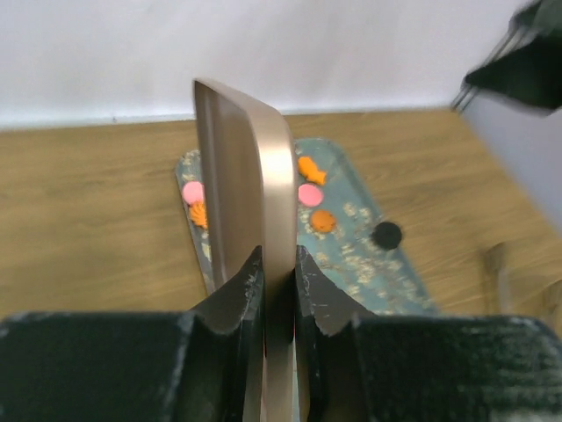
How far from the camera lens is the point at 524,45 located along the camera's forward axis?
0.985ft

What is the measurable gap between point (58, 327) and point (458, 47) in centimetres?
89.3

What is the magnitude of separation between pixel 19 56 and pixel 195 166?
27.2 centimetres

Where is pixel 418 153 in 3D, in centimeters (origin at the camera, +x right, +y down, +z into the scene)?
(28.6, -12.8, 72.7)

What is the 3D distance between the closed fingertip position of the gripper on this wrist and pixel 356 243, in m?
0.41

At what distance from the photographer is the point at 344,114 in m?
0.74

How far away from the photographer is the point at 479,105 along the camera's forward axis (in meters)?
0.87

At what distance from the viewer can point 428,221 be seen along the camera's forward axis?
24.39 inches

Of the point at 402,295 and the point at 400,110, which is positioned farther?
the point at 400,110

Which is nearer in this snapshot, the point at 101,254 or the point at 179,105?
the point at 101,254

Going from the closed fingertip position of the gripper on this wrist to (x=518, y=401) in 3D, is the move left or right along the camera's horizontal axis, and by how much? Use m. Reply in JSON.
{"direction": "right", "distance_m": 0.022}

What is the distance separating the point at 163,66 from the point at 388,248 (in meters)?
0.46

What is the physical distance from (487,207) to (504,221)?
1.55 inches

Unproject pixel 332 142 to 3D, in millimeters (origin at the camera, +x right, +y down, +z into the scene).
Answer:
(92, -134, 653)

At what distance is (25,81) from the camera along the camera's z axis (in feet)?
1.61

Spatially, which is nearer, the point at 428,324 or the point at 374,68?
the point at 428,324

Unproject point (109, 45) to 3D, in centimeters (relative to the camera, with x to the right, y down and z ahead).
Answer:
(-25.3, -24.3, 49.1)

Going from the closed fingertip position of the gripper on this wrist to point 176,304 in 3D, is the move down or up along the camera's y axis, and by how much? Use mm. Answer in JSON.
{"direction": "down", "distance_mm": 97}

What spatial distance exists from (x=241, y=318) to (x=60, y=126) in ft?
1.99

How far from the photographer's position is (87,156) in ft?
1.72

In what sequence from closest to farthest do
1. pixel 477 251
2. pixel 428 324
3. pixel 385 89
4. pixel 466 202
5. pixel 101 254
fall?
pixel 428 324 < pixel 101 254 < pixel 477 251 < pixel 466 202 < pixel 385 89

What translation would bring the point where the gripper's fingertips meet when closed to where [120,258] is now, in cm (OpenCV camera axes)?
(-21.1, 4.1, 29.6)

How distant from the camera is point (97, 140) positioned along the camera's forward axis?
0.55 meters

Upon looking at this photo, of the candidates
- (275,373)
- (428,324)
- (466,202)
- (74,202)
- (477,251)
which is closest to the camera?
(428,324)

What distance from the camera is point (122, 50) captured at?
0.50 meters

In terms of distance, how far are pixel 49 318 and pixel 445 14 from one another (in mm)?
807

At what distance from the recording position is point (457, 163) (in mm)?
742
